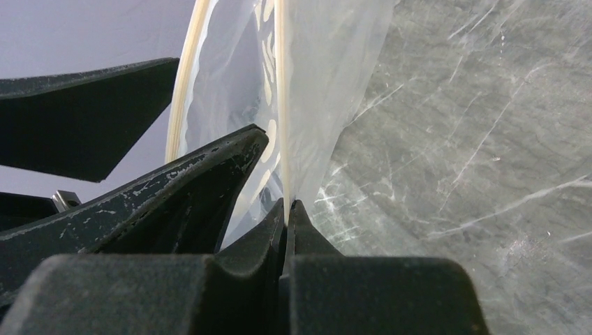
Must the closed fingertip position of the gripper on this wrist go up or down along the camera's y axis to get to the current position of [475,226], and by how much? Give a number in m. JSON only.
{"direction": "down", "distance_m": 0.026}

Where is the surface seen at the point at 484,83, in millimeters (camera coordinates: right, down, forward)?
(132, -59, 216)

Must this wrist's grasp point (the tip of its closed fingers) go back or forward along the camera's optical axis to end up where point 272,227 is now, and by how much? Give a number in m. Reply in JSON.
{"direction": "back", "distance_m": 0.048}

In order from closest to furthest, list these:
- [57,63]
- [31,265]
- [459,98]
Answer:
[31,265] → [459,98] → [57,63]

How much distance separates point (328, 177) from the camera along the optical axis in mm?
349

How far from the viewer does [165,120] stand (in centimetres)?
48.4

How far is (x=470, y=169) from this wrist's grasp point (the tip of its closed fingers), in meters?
0.153

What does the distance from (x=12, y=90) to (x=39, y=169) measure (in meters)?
0.037

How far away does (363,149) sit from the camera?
1.006ft

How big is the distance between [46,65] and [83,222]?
396 millimetres

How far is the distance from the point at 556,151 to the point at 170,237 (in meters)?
0.221

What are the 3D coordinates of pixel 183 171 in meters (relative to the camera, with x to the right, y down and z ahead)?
(-0.039, 0.002, 0.101)

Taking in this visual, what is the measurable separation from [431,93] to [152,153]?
17.62 inches

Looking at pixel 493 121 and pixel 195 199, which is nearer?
pixel 195 199

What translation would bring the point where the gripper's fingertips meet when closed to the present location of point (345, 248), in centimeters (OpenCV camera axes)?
(5.4, 7.1, 17.9)

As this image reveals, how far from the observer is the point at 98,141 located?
0.146m

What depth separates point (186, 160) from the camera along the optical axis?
0.104 meters

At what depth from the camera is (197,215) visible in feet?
0.376

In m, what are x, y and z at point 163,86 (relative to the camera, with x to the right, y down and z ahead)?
(-0.070, -0.041, 0.154)

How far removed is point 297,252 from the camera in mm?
81

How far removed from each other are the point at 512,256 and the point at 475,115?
0.333 ft

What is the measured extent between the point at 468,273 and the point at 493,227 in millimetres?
41

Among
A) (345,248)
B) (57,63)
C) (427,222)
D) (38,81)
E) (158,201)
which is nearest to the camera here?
(158,201)

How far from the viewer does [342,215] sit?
1.087 ft

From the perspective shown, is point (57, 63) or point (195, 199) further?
point (57, 63)

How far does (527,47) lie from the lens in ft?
0.640
